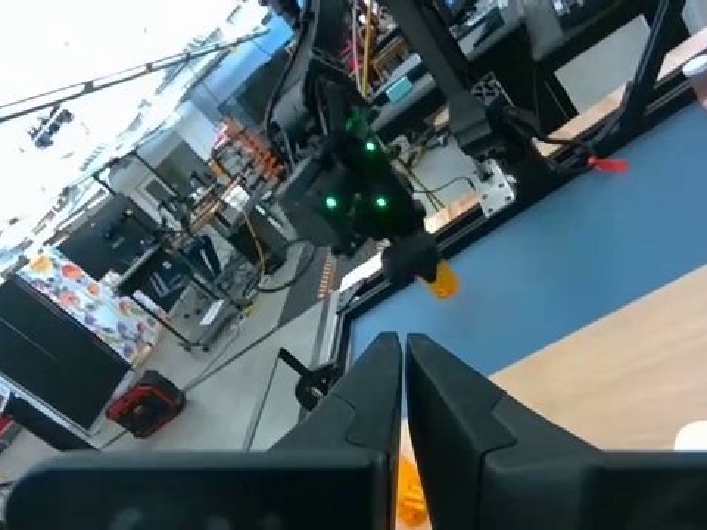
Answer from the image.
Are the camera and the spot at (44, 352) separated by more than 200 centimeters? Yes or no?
Yes

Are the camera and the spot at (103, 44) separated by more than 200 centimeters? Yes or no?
Yes

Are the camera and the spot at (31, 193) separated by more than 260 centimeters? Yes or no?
Yes

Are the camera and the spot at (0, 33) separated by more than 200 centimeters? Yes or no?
Yes

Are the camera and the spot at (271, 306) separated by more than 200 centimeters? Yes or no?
Yes

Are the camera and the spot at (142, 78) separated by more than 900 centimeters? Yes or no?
No

